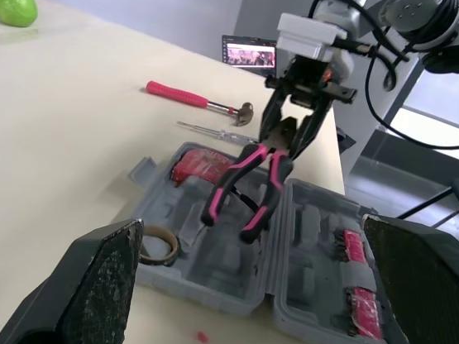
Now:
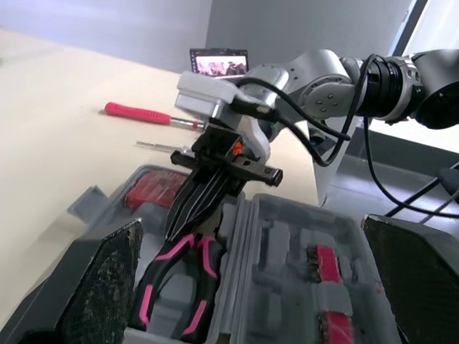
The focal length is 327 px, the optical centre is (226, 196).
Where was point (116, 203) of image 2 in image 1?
[165, 174]
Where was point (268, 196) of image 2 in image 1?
[299, 181]
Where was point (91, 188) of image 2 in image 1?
[146, 158]
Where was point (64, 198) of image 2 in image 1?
[117, 165]
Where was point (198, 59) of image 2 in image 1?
[229, 45]
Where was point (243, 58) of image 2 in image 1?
[272, 49]
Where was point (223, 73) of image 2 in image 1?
[252, 61]
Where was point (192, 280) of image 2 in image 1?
[236, 248]
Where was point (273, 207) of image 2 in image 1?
[304, 193]
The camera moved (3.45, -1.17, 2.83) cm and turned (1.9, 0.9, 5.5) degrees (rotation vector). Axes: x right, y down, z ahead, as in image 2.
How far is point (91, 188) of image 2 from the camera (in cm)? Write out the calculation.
In image 1: (146, 158)
Lens distortion: small
Without the rotation = (146, 158) rotated by (-1.9, -0.9, -5.5) degrees = (138, 177)
Disparity in x = 138 - 91 = 47 px
Pixels from centre = 138 - 226 = -88 px
Depth = (focal length · move right - pixels from centre · move ahead) / disparity = (327 · 3.45 - (-88) · 2.83) / 47 = (1128.15 - (-249.04)) / 47 = 1377.19 / 47 = 29.3 cm
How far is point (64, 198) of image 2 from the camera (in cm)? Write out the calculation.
In image 1: (117, 165)
Lens distortion: small
Without the rotation = (117, 165) rotated by (-1.9, -0.9, -5.5) degrees = (110, 187)
Disparity in x = 110 - 64 = 46 px
Pixels from centre = 110 - 226 = -116 px
Depth = (focal length · move right - pixels from centre · move ahead) / disparity = (327 · 3.45 - (-116) · 2.83) / 46 = (1128.15 - (-328.28)) / 46 = 1456.43 / 46 = 31.7 cm
